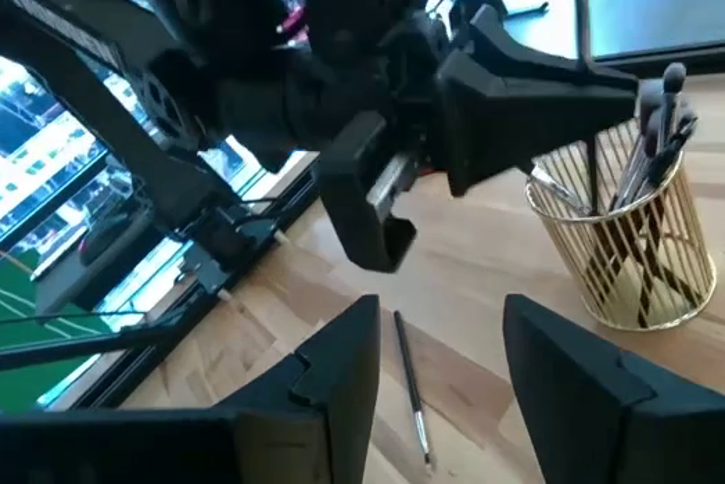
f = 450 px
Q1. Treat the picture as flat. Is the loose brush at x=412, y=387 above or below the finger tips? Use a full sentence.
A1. In the picture, the loose brush at x=412, y=387 is below the finger tips.

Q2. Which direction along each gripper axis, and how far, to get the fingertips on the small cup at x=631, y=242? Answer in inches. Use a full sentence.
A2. In the gripper's frame, the offset from the fingertips to the small cup at x=631, y=242 is 4.1 in to the right, 1.1 in down and 4.7 in forward.

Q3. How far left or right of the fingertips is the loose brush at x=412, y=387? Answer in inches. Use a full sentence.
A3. In the left-right direction, the loose brush at x=412, y=387 is displaced from the claw by 0.3 in to the left.

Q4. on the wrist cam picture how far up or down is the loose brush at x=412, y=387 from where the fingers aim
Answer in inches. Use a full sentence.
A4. The vertical component of the loose brush at x=412, y=387's offset from the gripper axis, in the wrist image, is 6.4 in down.

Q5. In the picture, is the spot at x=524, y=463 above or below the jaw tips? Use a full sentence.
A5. The spot at x=524, y=463 appears below the jaw tips in the picture.

